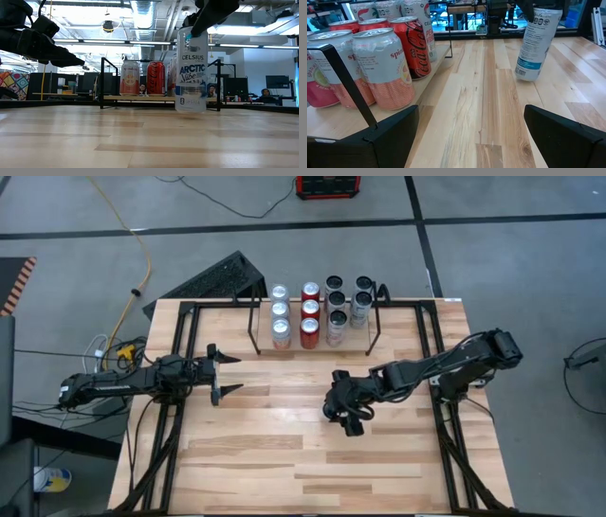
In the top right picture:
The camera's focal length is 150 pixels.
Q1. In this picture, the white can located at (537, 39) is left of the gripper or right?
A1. right

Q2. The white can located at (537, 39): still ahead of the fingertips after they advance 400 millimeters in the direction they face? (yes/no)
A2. no

